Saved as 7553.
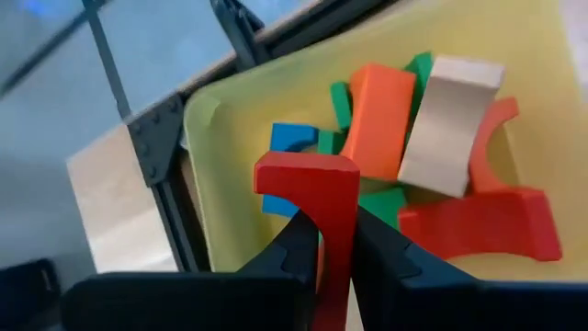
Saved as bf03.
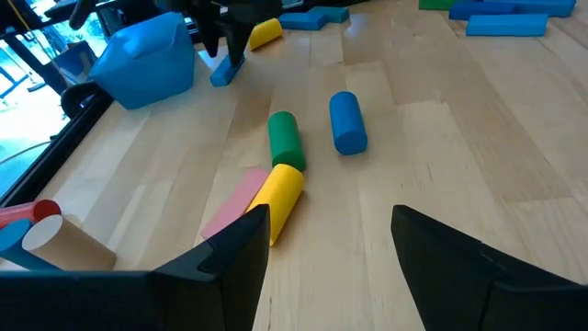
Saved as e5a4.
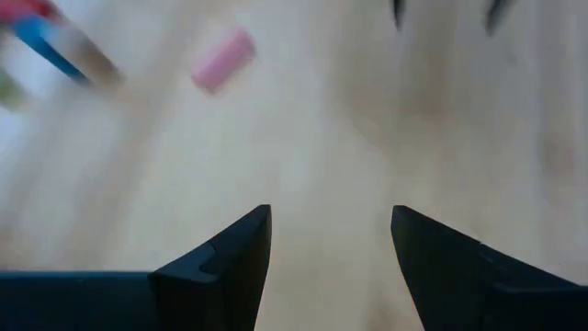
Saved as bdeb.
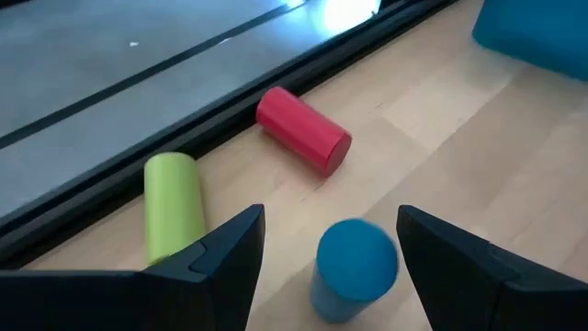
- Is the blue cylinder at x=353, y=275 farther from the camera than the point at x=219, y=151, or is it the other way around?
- The point at x=219, y=151.
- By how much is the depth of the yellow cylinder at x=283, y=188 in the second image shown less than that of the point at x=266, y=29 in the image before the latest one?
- 4.2 inches.
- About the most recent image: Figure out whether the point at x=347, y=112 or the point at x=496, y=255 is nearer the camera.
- The point at x=496, y=255.
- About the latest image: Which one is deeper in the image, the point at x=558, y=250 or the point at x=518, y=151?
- The point at x=518, y=151.
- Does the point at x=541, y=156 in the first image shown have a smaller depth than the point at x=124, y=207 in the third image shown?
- Yes.
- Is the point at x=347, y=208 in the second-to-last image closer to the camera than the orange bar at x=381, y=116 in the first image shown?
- No.
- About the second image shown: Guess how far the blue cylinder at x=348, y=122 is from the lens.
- 10.3 inches.
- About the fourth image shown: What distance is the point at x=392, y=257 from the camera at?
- 4.2 inches.
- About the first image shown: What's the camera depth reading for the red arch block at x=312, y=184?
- 3.3 inches.
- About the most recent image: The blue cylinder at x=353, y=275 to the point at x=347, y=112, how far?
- 5.7 inches.
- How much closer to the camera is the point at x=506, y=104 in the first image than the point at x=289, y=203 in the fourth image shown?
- 1.5 inches.
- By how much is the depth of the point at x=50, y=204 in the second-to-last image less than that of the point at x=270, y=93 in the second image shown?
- 3.9 inches.
